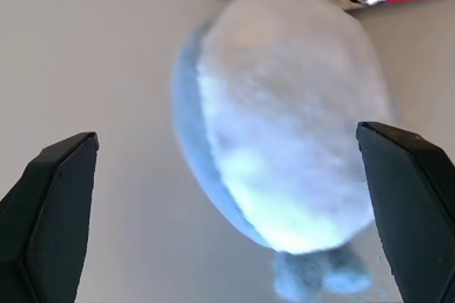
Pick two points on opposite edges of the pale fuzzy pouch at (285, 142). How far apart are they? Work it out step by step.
Actual size: about 6.7 cm
Edges: (210, 197), (382, 74)
Apparent size = sqrt((382 - 210)^2 + (197 - 74)^2) = 211 px
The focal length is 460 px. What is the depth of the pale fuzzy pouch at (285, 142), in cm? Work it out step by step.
Distance from the camera = focal length * actual size / apparent size = 460 * 6.7 / 211 = 14.6 cm
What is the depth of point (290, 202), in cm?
13.8
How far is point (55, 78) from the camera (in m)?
0.23
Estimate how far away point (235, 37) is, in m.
0.14
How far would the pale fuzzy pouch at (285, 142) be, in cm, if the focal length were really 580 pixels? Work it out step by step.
Distance from the camera = focal length * actual size / apparent size = 580 * 6.7 / 211 = 18.4 cm
